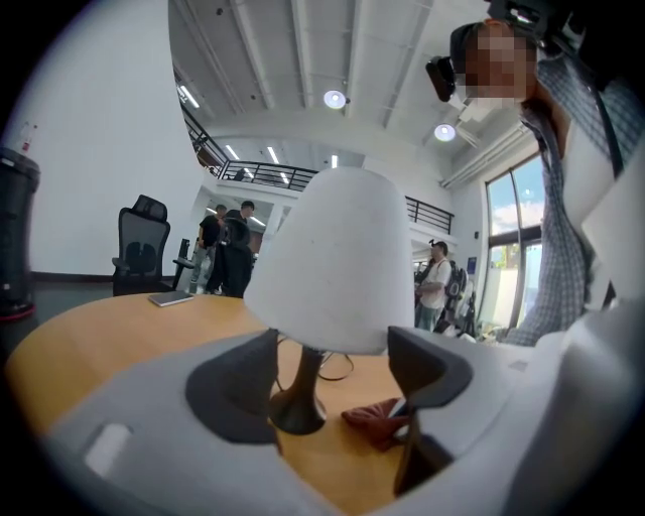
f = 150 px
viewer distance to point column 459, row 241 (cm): 325
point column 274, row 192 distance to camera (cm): 351
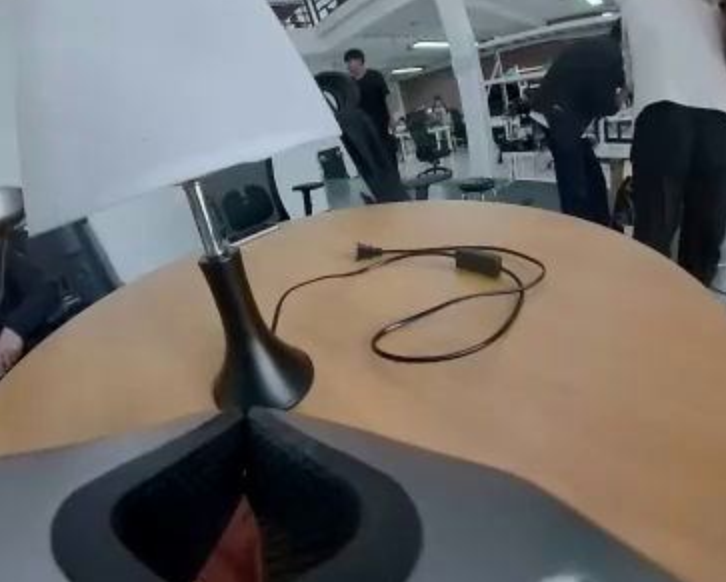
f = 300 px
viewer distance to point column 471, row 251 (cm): 39
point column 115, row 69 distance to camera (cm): 7
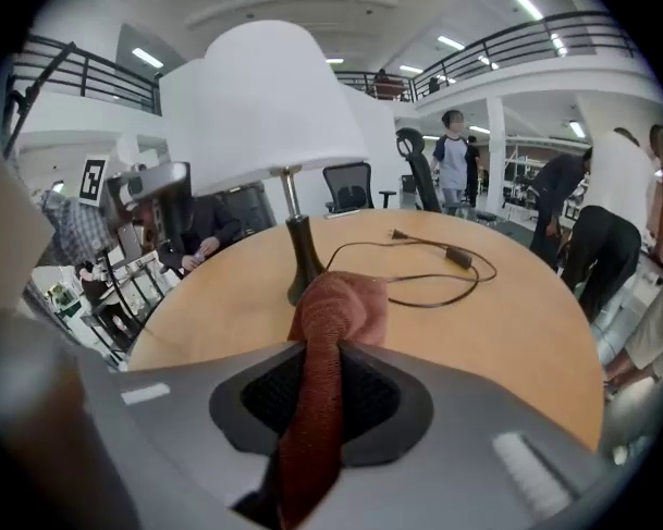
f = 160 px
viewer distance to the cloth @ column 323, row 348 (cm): 10
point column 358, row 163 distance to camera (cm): 153
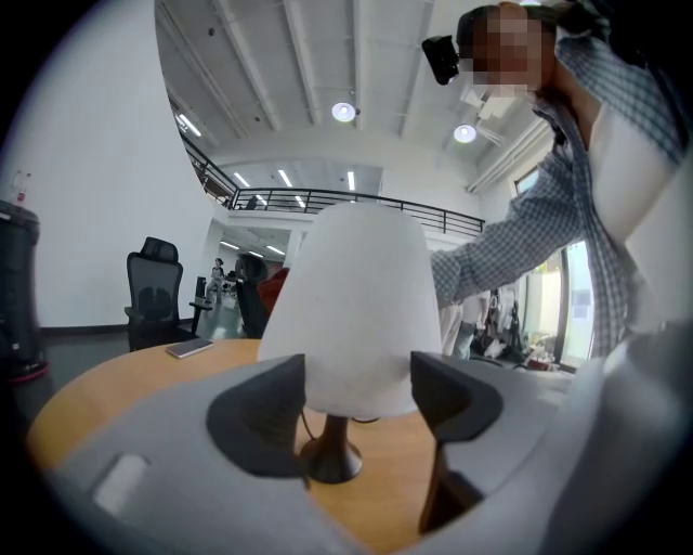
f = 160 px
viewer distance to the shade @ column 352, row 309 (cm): 11
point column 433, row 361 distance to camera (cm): 7
